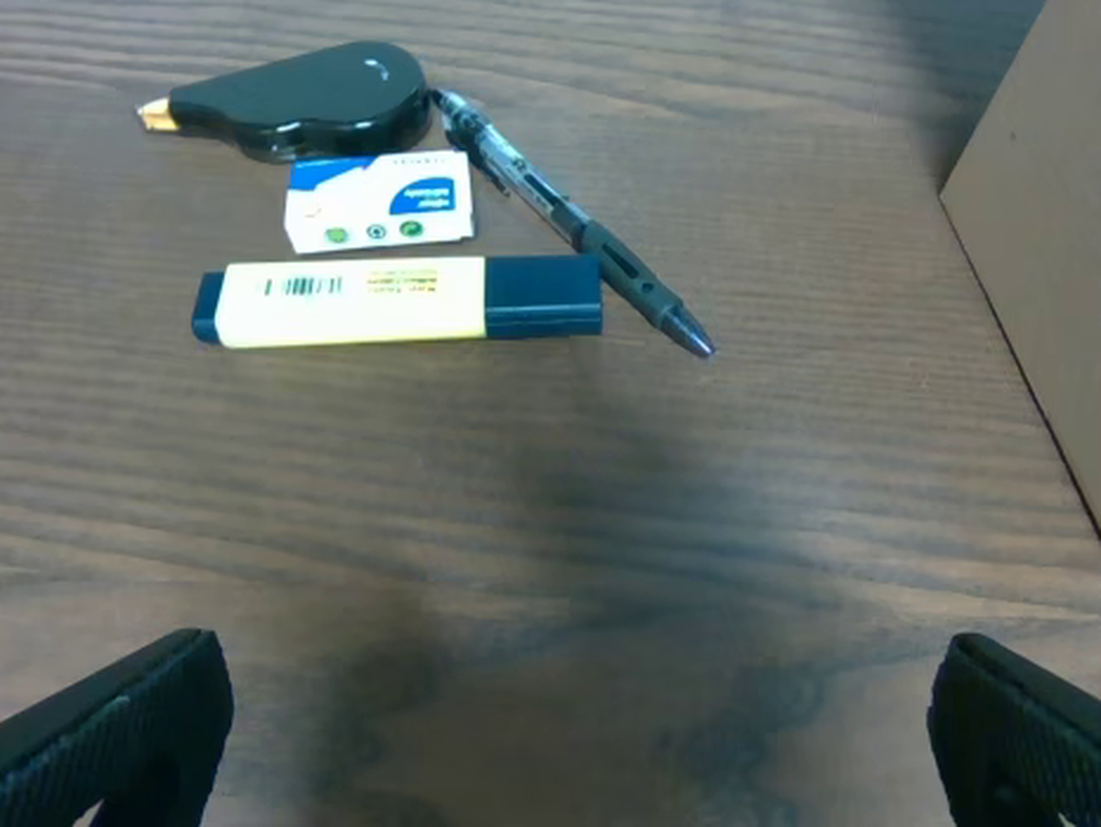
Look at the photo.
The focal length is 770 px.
Q: Suppose a robot drags the blue-and-white eraser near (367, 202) a little to the right. Relative to the image, is that toward the centre or away from the centre?
A: toward the centre
Q: With the camera turning leftward, would whatever is at the centre of the current view leave the shot later or earlier than the black tape dispenser?
A: earlier
